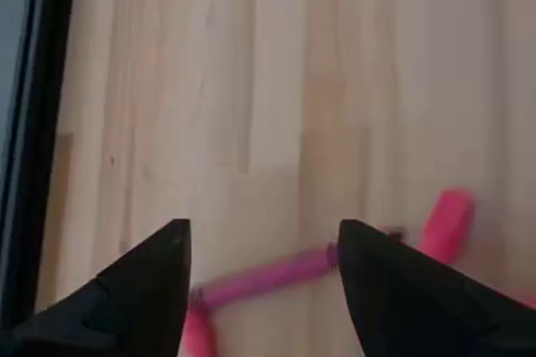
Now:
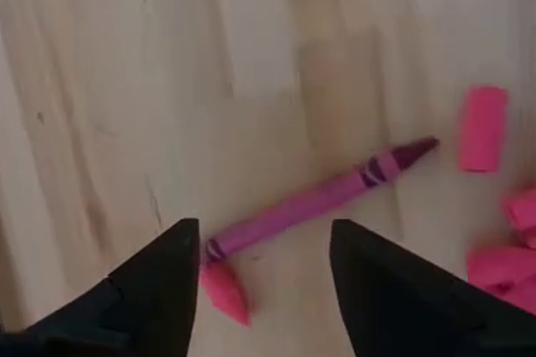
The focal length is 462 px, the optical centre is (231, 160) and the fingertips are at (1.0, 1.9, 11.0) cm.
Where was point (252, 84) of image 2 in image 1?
[263, 157]
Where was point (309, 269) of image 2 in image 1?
[277, 336]
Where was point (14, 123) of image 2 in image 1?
[94, 164]
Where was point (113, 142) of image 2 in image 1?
[153, 188]
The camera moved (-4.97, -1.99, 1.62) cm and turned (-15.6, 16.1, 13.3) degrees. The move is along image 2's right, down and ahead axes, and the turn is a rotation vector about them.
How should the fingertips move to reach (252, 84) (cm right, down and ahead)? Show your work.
In image 1: (263, 157)
Lens distortion: small
Corrected for the turn = (263, 157) rotated by (15.6, -16.1, -13.3) degrees = (114, 35)
Shift in x = 114 - 252 = -138 px
Pixels from centre = 114 - 231 = -117 px
Depth = (focal length * move right - pixels from centre * move ahead) / shift = (462 * (-4.97) - (-117) * 1.62) / (-138) = (-2296.14 - (-189.54)) / (-138) = -2106.6 / (-138) = 15.3 cm
Right of the camera = (x - centre x) * depth / focal length = (252 - 231) * 15.3 / 462 = 0.7 cm
Down from the camera = (y - centre y) * depth / focal length = (84 - 160) * 15.3 / 462 = -2.5 cm
Offset = (right, down, depth) - fingertips = (0.7, -2.5, 15.3) - (1.0, 1.9, 11.0) = (-0.3, -4.4, 4.3) cm
Would closing now pinch that exact spot? no
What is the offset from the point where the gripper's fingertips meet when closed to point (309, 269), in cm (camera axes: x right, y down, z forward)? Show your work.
In image 1: (277, 336)
Lens distortion: small
Corrected for the turn = (277, 336) rotated by (15.6, -16.1, -13.3) degrees = (171, 204)
Shift in x = 171 - 309 = -138 px
Pixels from centre = 171 - 231 = -60 px
Depth = (focal length * move right - pixels from centre * move ahead) / shift = (462 * (-4.97) - (-60) * 1.62) / (-138) = (-2296.14 - (-97.2)) / (-138) = -2198.94 / (-138) = 15.9 cm
Right of the camera = (x - centre x) * depth / focal length = (309 - 231) * 15.9 / 462 = 2.7 cm
Down from the camera = (y - centre y) * depth / focal length = (269 - 160) * 15.9 / 462 = 3.8 cm
Offset = (right, down, depth) - fingertips = (2.7, 3.8, 15.9) - (1.0, 1.9, 11.0) = (1.7, 1.9, 4.9) cm
Would closing now pinch that exact spot? no
